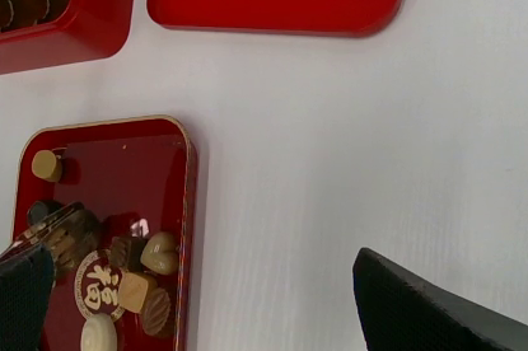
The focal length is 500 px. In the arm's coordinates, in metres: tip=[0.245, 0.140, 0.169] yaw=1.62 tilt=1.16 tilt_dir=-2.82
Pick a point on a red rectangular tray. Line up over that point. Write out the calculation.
Red rectangular tray: at (90, 31)
Going straight down, the gripper lands at: (350, 280)
Offset right in the image ≈ -0.169 m
Offset up in the image ≈ 0.183 m
Image right, in the arm's axes = (cos(yaw), sin(yaw)) = (cos(1.62), sin(1.62)) = (-0.049, 0.999)
Image up, in the arm's axes = (-sin(yaw), cos(yaw)) = (-0.999, -0.049)
Move = offset right × image right + offset up × image up = -0.169 × (-0.049, 0.999) + 0.183 × (-0.999, -0.049) = (-0.175, -0.178) m
Target = tip + move = (0.245, 0.140) + (-0.175, -0.178) = (0.070, -0.038) m
Length of the move = √((-0.175)² + (-0.178)²) = 0.250 m
Lined up before the move (within 0.02 m)? 0.250 ≥ 0.02, so no
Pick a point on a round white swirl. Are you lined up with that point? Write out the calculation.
Round white swirl: at (99, 338)
Going straight down, the gripper lands at: (350, 280)
Offset right in the image ≈ -0.172 m
Offset up in the image ≈ -0.038 m
Image right, in the arm's axes = (cos(yaw), sin(yaw)) = (cos(1.62), sin(1.62)) = (-0.049, 0.999)
Image up, in the arm's axes = (-sin(yaw), cos(yaw)) = (-0.999, -0.049)
Move = offset right × image right + offset up × image up = -0.172 × (-0.049, 0.999) + (-0.038) × (-0.999, -0.049) = (0.046, -0.170) m
Target = tip + move = (0.245, 0.140) + (0.046, -0.170) = (0.291, -0.030) m
Length of the move = √(0.046² + (-0.170)²) = 0.176 m
Lined up (within 0.02 m)? 0.176 ≥ 0.02, so no
